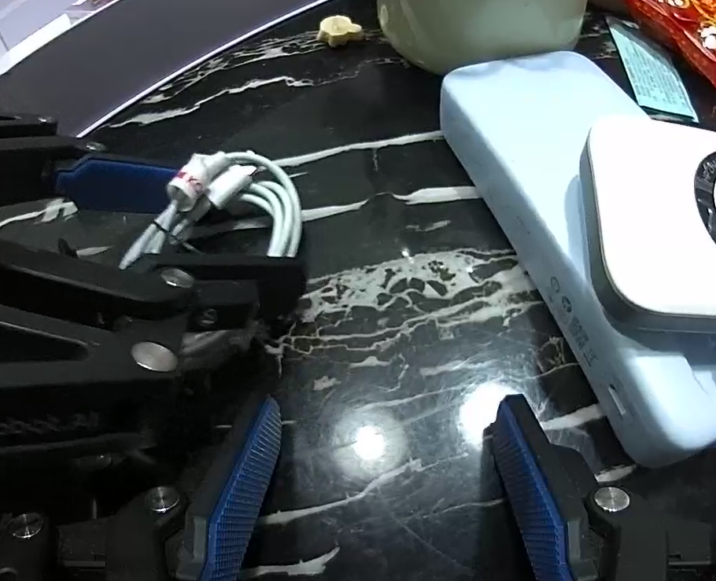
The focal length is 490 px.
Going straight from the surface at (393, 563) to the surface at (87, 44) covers 24.3 cm.
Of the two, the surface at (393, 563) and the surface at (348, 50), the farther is the surface at (348, 50).
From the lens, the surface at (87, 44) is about 18.3 cm away.
